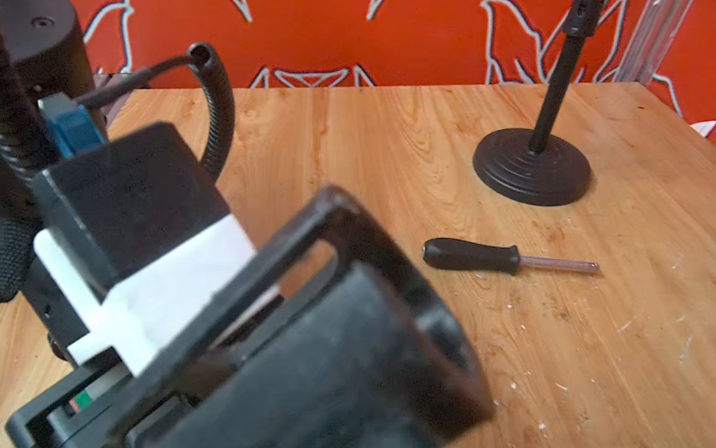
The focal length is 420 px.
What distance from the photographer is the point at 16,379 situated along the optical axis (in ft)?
0.866

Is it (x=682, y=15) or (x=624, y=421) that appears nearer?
(x=624, y=421)

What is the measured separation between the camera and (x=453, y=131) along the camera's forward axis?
0.519m

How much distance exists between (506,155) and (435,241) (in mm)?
155

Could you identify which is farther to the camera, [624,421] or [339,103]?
[339,103]

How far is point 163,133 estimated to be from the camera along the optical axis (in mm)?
97

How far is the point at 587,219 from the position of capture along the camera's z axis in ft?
1.346

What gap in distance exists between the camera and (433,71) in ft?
2.132

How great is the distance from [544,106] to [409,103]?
0.191 meters

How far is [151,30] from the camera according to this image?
573 mm

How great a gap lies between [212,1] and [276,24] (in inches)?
3.40

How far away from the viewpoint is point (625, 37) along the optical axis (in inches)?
25.40

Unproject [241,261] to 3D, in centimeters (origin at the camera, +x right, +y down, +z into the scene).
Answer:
(-2.7, 0.8, 9.5)

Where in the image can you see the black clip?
(299, 397)

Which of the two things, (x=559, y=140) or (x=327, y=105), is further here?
(x=327, y=105)

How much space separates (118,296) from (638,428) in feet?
1.012

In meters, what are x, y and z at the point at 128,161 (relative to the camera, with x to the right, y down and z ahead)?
(-0.051, -0.013, 0.090)

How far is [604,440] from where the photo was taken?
0.853 feet
